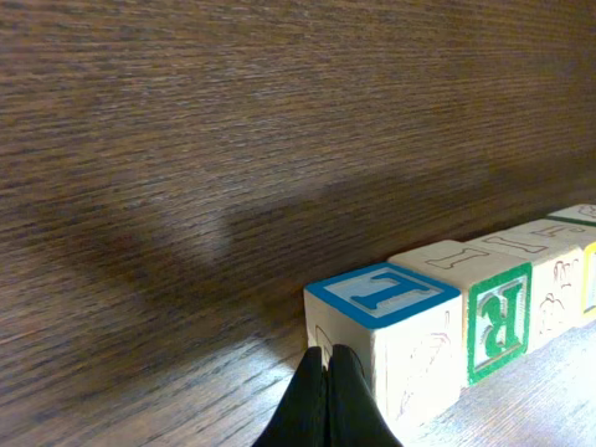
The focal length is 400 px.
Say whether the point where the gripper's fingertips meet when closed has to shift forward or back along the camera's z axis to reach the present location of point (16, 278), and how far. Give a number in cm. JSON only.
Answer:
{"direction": "back", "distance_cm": 1.7}

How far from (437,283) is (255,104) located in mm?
65

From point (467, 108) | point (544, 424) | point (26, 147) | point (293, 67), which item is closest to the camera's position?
point (26, 147)

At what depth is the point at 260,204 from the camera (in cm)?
10.0

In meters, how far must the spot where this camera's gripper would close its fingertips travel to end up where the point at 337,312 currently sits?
0.013

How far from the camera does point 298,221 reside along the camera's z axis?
0.107 meters

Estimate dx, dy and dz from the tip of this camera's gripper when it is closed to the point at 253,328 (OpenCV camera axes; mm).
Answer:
(-18, -7, 10)

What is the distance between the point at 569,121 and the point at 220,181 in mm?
165

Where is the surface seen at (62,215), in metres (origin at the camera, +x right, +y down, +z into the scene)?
(-0.044, -0.002, 0.080)

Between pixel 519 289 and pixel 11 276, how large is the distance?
4.74 inches

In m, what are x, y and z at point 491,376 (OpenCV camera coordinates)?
(0.085, 0.068, 0.171)

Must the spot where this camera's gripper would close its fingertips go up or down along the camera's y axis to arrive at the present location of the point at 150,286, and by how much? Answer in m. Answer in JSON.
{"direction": "up", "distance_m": 0.020}

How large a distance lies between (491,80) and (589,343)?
0.595ft

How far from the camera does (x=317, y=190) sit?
0.108m

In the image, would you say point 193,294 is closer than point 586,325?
Yes

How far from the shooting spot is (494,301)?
105mm

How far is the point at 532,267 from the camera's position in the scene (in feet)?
0.367

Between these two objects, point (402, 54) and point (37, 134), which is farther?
point (402, 54)

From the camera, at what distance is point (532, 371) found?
19.0 centimetres

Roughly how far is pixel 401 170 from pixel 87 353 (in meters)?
0.094

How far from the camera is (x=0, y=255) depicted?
76mm

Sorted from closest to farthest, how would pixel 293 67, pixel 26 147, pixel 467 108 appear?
pixel 26 147
pixel 293 67
pixel 467 108

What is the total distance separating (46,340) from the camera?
8.2cm

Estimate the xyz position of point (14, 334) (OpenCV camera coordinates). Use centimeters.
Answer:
(-5.3, 2.1, 7.9)

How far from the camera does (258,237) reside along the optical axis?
0.102 m

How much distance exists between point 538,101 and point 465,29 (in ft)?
0.175
